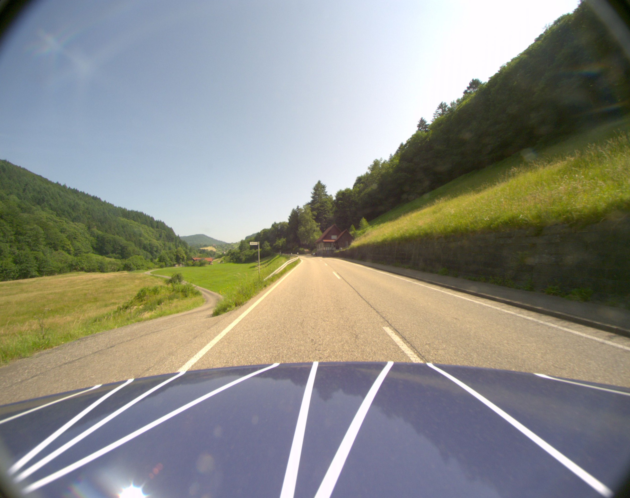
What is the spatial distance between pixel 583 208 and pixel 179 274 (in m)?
78.1

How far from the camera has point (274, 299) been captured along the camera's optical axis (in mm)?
7892

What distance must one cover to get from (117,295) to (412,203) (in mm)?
80456

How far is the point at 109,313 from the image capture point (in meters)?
33.2

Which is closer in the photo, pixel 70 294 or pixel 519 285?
pixel 519 285

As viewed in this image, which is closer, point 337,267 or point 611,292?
point 611,292

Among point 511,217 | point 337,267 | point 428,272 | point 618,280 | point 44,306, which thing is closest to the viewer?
point 618,280

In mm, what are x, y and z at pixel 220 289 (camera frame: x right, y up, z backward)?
(-22440, -8714, -51604)

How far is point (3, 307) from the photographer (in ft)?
121

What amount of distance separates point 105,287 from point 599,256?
84671 millimetres

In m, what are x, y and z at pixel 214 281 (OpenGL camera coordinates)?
(-33.43, -10.01, -73.02)

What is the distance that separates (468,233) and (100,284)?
90646 millimetres

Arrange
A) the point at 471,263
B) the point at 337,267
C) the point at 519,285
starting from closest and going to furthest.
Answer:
the point at 519,285 < the point at 471,263 < the point at 337,267

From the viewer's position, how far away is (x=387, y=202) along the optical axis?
3093 inches

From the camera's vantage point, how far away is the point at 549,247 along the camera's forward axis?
6525 mm

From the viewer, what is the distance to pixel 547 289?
6367mm

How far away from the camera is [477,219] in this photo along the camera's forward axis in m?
10.1

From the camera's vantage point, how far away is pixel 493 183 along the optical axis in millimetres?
24525

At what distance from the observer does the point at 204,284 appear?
69.1 meters

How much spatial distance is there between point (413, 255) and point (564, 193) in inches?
350

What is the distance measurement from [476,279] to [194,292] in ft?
132

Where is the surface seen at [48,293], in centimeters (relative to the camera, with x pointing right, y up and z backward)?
(-6053, -942, -5007)

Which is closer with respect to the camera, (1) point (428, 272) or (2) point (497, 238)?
(2) point (497, 238)
